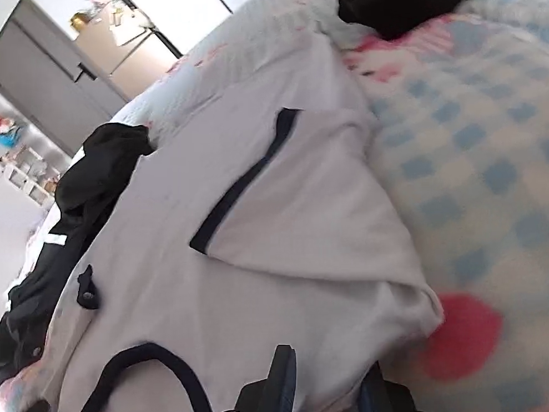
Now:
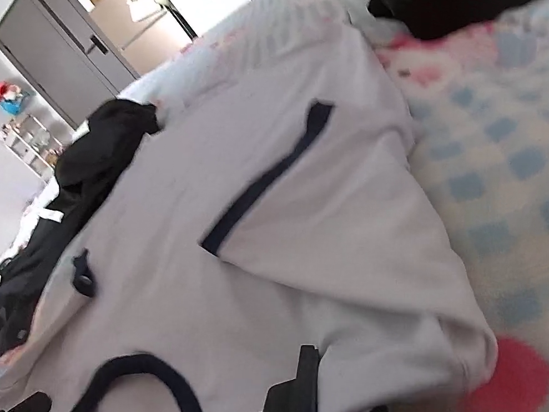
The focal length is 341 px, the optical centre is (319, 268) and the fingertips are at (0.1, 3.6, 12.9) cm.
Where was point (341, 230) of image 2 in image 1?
[304, 218]
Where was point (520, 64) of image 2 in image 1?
[473, 50]
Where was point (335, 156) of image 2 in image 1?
[299, 155]
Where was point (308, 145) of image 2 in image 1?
[277, 148]
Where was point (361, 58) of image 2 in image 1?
[328, 63]
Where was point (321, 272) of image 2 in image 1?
[292, 257]
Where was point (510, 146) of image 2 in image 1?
[456, 126]
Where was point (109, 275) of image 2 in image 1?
[113, 287]
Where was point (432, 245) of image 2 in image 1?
[379, 221]
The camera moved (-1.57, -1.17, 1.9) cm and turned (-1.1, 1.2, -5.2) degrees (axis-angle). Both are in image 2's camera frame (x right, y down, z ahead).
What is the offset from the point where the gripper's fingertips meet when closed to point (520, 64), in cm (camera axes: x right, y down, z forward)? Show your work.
In image 1: (473, 50)
Lens distortion: too large to triangulate
Depth by eye ≈ 17.1 cm
Right of the camera ≈ 13.7 cm
Down from the camera ≈ -13.8 cm
Offset = (right, down, depth) − fingertips = (13.7, -13.8, 17.1) − (0.1, 3.6, 12.9) = (13.6, -17.4, 4.2) cm
Would the fingertips close on that exact spot? no
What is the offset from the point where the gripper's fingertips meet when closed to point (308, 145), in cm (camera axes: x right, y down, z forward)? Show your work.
In image 1: (277, 148)
Lens distortion: small
Without the rotation = (277, 148) rotated by (1.1, -1.2, 5.2) degrees = (281, 137)
Parallax in x = 281 − 308 = -27 px
Pixels from centre = 281 − 319 = -38 px
Depth = (focal length × move right − pixels from centre × move ahead) ÷ parallax = (341 × (-1.57) − (-38) × 1.9) ÷ (-27) = (-535.37 − (-72.2)) ÷ (-27) = -463.17 ÷ (-27) = 17.2 cm
Right of the camera ≈ -0.6 cm
Down from the camera ≈ -6.5 cm
Offset = (right, down, depth) − fingertips = (-0.6, -6.5, 17.2) − (0.1, 3.6, 12.9) = (-0.7, -10.1, 4.3) cm
Would the fingertips close on that exact spot? no
